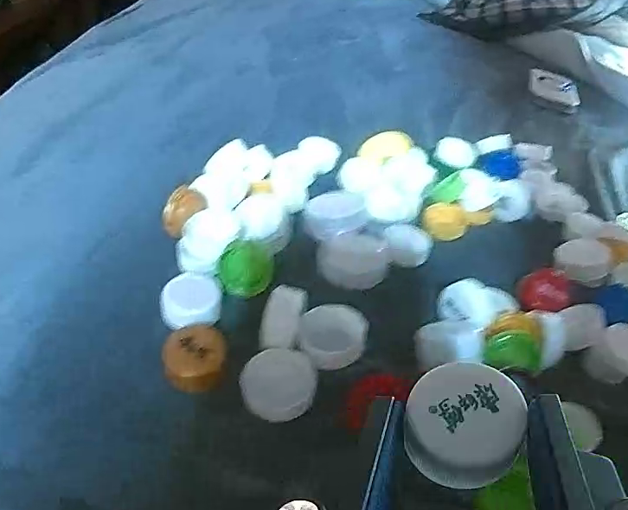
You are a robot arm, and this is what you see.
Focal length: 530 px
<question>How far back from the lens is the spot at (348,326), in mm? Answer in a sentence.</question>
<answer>The camera is separated from the spot at (348,326) by 253 millimetres.</answer>
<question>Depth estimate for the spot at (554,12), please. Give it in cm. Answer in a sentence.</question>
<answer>Along the camera's viewing axis, the spot at (554,12) is 66 centimetres out.</answer>
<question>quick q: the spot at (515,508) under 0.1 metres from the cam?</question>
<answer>No</answer>
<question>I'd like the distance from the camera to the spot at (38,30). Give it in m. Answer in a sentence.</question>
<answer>The distance between the lens and the spot at (38,30) is 1.11 metres.</answer>
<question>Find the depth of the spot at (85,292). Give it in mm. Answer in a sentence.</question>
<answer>Relative to the camera, the spot at (85,292) sits at a depth of 275 millimetres.</answer>
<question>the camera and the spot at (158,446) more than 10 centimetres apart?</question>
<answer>Yes</answer>
